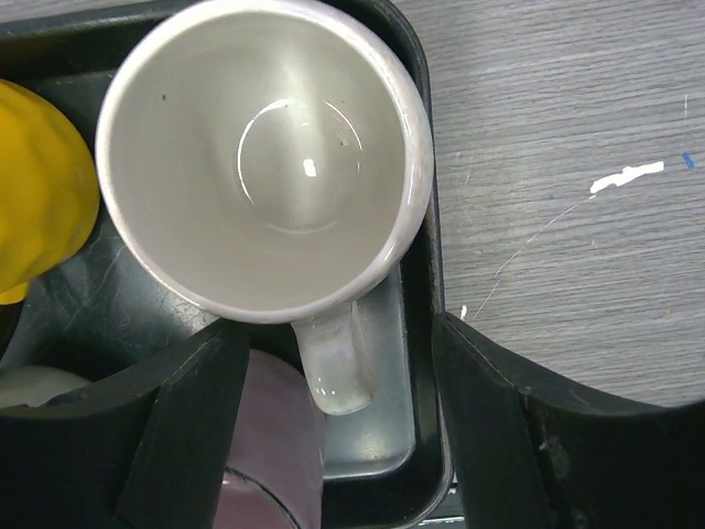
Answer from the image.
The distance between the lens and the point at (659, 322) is 20.1cm.
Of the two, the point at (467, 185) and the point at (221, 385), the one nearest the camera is the point at (221, 385).
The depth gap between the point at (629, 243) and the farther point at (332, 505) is 3.0cm.
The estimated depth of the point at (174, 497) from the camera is 8.5cm.
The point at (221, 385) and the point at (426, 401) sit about 12.0cm from each other.
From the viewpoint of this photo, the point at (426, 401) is 20.7cm away.
